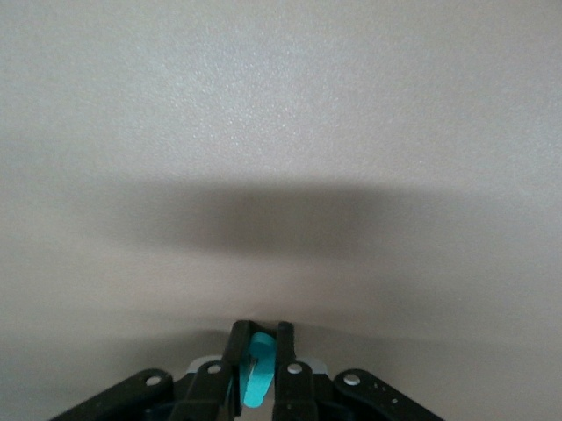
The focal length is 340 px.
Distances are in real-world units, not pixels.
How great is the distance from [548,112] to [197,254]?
16.2 centimetres

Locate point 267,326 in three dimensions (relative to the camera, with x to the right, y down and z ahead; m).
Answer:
(-0.008, 0.052, 0.157)

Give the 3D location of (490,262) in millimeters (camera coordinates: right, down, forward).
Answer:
(94, 22, 154)

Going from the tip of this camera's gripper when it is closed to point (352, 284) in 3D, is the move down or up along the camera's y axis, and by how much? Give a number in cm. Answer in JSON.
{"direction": "up", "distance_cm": 3.0}

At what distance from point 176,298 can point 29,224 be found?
7.1cm

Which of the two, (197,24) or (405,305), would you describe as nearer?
(197,24)

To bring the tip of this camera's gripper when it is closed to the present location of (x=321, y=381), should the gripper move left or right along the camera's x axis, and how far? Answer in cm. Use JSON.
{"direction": "right", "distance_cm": 2.4}

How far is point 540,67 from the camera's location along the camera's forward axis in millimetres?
140

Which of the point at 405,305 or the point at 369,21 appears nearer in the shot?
the point at 369,21

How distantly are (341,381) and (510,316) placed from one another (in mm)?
102

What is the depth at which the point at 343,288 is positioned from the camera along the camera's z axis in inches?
6.08

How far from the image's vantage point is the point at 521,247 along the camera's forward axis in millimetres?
153

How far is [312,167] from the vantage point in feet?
0.475

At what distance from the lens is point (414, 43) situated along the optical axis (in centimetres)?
13.7

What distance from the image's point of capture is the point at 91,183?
144mm

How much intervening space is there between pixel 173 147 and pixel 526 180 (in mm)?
153

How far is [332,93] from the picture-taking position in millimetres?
140

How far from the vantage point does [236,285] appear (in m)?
0.153

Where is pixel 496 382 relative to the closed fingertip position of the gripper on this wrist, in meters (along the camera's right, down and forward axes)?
(0.114, 0.020, 0.000)

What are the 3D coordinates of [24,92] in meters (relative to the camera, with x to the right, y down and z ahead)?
(-0.106, -0.050, 0.138)

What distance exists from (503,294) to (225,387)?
0.132 m

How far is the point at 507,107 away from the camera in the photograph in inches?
5.60

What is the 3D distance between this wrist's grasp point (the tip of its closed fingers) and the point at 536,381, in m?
0.135

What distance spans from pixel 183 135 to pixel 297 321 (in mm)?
96
